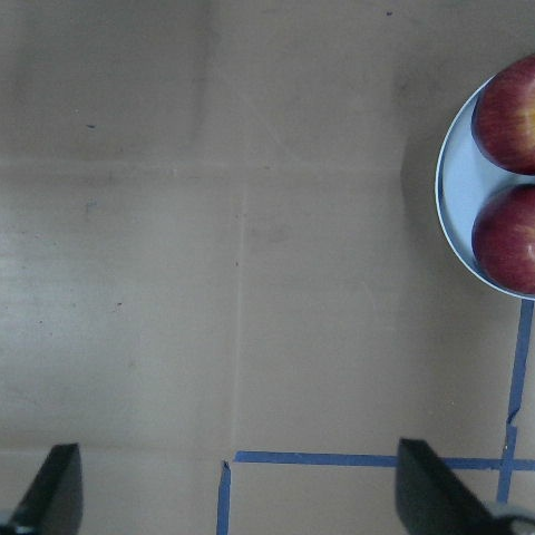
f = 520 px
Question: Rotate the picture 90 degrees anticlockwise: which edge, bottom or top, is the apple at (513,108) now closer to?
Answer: top

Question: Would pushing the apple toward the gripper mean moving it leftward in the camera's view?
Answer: yes

